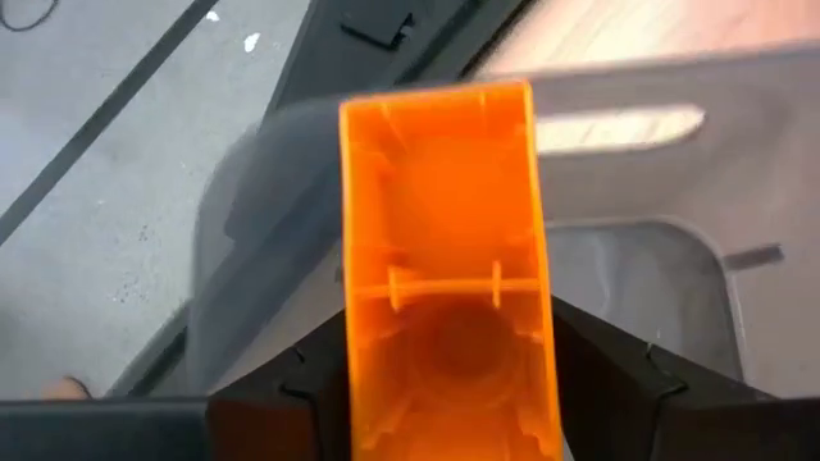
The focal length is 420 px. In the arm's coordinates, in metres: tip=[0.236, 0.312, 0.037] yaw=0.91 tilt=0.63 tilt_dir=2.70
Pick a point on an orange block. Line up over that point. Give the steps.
Orange block: pixel (441, 219)
Where the gripper would land: (451, 307)
Error right in the image ≈ 0.001 m
Error up in the image ≈ 0.016 m
Image right, in the arm's axes = (cos(yaw), sin(yaw)) = (cos(0.91), sin(0.91)) = (0.614, 0.790)
Image up, in the arm's axes = (-sin(yaw), cos(yaw)) = (-0.790, 0.614)
Move = error right × image right + error up × image up = 0.001 × (0.614, 0.790) + 0.016 × (-0.790, 0.614) = (-0.012, 0.011) m
Target = tip + move = (0.236, 0.312) + (-0.012, 0.011) = (0.224, 0.323) m
Distance to move = √((-0.012)² + 0.011²) = 0.016 m
Lined up to begin with (within 0.02 m)? 0.016 < 0.02, so yes
